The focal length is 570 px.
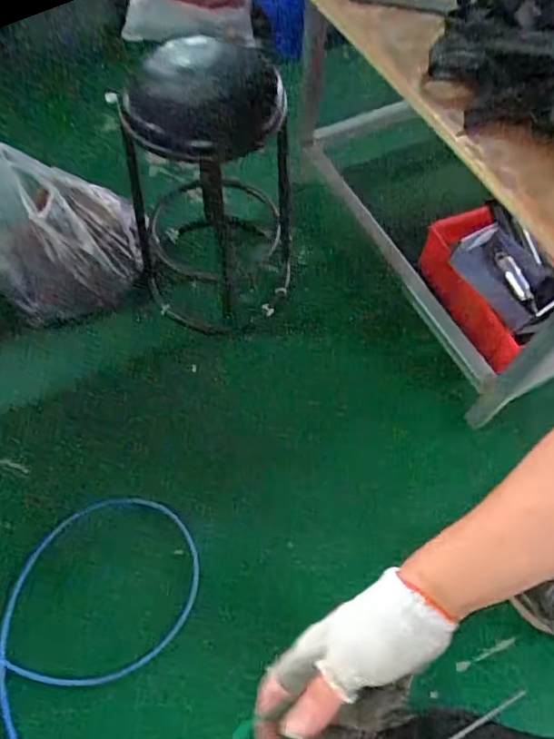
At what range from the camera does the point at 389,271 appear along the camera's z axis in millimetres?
1303

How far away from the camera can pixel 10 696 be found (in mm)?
1039

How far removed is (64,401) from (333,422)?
716 mm

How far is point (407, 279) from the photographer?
1309 mm

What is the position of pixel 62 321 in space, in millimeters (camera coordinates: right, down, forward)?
(-556, -123, 1463)

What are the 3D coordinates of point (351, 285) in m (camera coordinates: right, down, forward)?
(0.178, -0.202, 1.362)

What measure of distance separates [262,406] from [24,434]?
1.960 feet

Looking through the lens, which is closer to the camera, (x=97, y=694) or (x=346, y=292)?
(x=97, y=694)

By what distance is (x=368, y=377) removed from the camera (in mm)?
1380

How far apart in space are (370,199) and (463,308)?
51.2 centimetres

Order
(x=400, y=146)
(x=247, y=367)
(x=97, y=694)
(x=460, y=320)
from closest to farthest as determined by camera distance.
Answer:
(x=97, y=694), (x=460, y=320), (x=400, y=146), (x=247, y=367)

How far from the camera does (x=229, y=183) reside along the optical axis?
1.382 metres

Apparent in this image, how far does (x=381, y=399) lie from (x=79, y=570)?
0.781 m

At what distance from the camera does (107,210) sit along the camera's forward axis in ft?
4.603

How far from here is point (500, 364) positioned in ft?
4.176

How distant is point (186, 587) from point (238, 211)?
91.8cm

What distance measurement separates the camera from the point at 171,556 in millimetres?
1190

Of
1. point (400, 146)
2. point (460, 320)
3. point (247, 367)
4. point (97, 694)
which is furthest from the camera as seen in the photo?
point (247, 367)

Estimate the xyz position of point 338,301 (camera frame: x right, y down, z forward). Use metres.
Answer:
(0.150, -0.166, 1.385)

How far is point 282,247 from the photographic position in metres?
1.528

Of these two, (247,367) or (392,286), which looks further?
(247,367)

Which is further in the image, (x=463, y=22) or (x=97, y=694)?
(x=97, y=694)

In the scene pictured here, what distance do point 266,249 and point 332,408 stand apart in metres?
0.472
